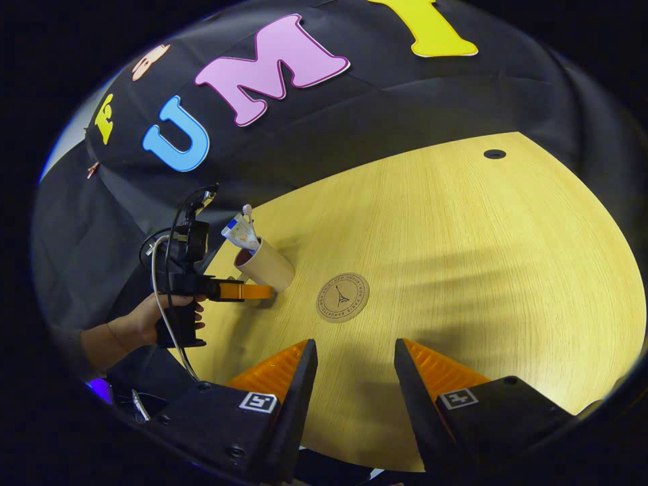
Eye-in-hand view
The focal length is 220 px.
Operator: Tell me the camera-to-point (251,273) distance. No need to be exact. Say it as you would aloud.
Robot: Fifteen inches
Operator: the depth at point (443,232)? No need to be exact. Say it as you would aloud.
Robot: Twelve inches
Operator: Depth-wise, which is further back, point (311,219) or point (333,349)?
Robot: Point (311,219)
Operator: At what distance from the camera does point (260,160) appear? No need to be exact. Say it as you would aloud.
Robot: Twenty-six inches
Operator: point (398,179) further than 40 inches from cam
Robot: No
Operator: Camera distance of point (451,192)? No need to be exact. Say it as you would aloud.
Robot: Thirteen inches
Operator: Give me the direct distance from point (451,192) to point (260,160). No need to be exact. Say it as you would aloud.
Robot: Twenty-three inches
